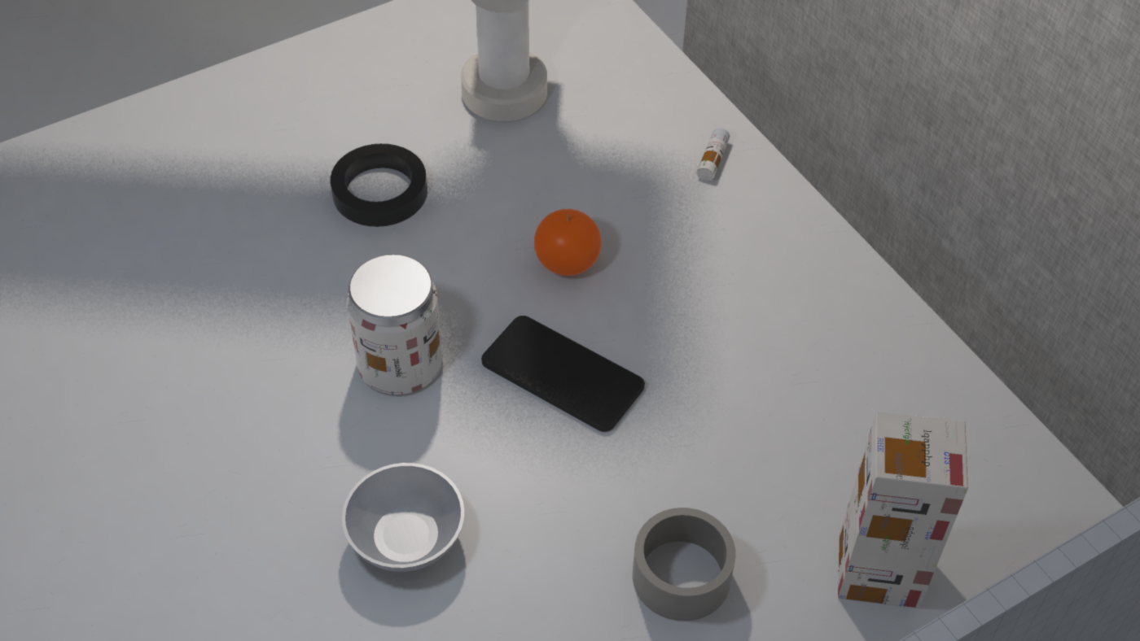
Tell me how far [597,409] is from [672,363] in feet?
0.339

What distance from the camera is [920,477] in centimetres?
123.3

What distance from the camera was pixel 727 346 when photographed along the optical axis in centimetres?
157.8

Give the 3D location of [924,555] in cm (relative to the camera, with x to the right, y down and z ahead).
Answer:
(31.1, 20.7, 131.6)

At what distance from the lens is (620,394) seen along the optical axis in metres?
1.526

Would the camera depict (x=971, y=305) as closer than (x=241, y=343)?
No

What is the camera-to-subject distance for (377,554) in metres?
1.407

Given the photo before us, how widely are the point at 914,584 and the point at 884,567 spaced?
3.8 cm

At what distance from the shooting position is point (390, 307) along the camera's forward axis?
1.442 m

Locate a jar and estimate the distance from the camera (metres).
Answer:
(395, 324), 1.444 metres

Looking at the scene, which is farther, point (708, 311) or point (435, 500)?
point (708, 311)

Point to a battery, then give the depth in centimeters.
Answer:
(712,154), 172.7 centimeters

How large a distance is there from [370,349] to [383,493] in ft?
0.470

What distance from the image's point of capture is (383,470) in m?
1.429

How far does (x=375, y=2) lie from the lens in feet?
9.892

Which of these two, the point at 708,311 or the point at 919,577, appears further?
the point at 708,311

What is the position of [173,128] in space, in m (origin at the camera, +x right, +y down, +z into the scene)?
(-0.468, -0.226, 1.772)

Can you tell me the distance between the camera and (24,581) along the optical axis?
4.572 ft

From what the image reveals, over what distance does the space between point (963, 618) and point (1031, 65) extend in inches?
32.34
